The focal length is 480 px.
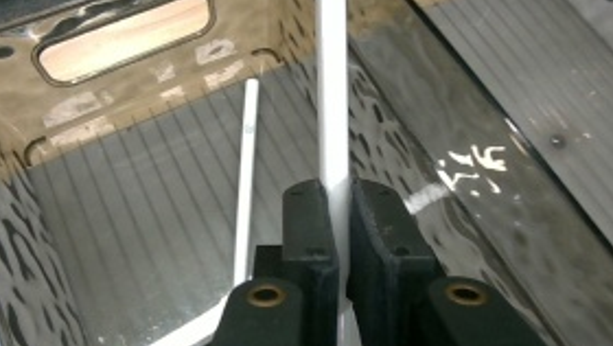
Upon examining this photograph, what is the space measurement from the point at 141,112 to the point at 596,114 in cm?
25.7

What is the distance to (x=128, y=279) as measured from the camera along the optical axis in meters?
0.220

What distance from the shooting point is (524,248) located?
0.206m

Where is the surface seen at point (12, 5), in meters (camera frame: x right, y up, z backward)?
(-0.741, 0.422, -1.185)

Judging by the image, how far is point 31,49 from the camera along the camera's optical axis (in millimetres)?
201

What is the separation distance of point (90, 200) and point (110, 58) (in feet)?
0.232

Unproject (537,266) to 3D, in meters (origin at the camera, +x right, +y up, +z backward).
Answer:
(0.098, -0.040, -0.203)

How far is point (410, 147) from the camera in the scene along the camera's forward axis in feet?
0.603

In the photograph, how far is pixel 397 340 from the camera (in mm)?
77

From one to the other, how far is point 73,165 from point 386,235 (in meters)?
0.210

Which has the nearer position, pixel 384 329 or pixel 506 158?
pixel 384 329

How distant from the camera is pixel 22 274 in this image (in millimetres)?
174

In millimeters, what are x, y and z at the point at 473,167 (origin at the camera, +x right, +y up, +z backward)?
(75, 2, -214)

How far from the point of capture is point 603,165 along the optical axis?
26.2cm

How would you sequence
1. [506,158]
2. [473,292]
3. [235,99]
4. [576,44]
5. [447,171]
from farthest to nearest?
[576,44], [235,99], [447,171], [506,158], [473,292]

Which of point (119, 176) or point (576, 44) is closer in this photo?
point (119, 176)

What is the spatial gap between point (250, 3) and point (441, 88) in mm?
104

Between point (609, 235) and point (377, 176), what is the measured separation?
12.9 cm

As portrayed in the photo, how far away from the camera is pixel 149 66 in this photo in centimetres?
24.5

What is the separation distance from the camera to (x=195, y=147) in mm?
250

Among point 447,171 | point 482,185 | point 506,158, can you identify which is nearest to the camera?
point 506,158

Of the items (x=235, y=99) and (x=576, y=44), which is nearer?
(x=235, y=99)

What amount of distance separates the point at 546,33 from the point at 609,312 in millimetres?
189
